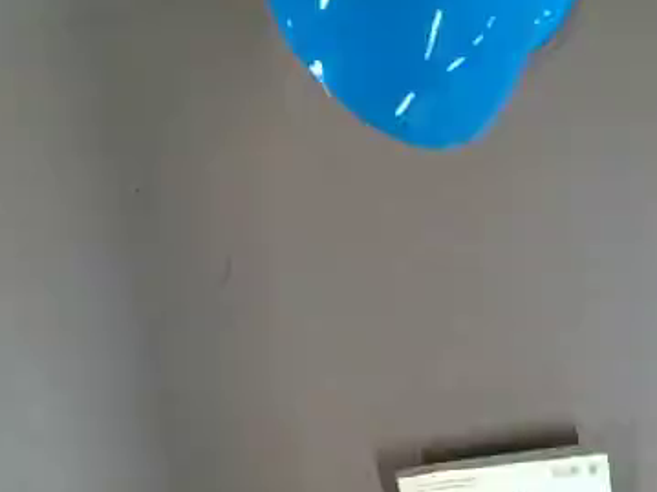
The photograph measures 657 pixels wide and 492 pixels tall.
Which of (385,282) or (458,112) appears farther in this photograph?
(385,282)

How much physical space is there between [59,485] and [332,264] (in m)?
0.319

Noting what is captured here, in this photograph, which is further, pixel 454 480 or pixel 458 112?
pixel 454 480

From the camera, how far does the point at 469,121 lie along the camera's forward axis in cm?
27.0

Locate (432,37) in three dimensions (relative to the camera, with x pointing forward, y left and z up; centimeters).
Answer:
(24.6, -3.5, 7.0)

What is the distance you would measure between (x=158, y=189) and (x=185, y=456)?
231 millimetres

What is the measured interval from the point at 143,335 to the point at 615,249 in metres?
0.395

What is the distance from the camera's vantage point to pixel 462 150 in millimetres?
565

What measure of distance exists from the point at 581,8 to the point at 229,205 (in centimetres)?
31.2

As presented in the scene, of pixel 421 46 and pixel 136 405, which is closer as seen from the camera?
pixel 421 46

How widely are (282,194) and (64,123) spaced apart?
192 mm

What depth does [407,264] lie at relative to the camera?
0.576 m

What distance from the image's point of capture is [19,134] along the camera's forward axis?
1.982 feet

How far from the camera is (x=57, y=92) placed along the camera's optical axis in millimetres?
598

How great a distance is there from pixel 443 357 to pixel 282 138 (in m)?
0.222

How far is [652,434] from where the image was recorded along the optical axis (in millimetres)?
564

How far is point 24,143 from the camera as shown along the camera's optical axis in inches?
23.79

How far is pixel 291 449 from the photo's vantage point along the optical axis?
1.963 feet

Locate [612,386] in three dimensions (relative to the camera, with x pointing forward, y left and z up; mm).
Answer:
(565, -231, -115)

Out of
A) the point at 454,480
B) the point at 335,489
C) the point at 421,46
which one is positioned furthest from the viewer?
the point at 335,489

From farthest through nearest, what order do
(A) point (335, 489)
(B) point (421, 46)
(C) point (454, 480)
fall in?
(A) point (335, 489)
(C) point (454, 480)
(B) point (421, 46)

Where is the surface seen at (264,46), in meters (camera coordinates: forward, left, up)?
(0.577, 0.051, 0.157)

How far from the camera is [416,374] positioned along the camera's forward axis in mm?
582
